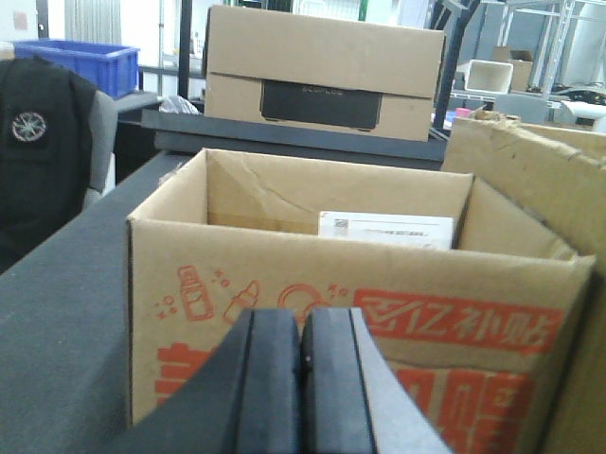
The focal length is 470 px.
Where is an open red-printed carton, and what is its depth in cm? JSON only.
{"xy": [455, 284], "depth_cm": 20.5}
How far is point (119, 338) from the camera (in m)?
0.372
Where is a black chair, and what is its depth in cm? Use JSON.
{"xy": [38, 152], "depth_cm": 95.4}
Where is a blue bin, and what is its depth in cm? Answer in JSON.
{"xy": [75, 61], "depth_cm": 127.6}
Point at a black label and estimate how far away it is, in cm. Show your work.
Position in the image: (321, 106)
Opposite edges: (261, 99), (379, 111)
Size in the image = sqrt((379 - 261)^2 + (111 - 99)^2) = 119 px
Physical size ≈ 23.7 cm
Distance from the camera = focal length * physical size / size in the image = 470 * 23.7 / 119 = 93.6 cm
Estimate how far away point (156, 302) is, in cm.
20.8
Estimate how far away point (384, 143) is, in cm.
92.9
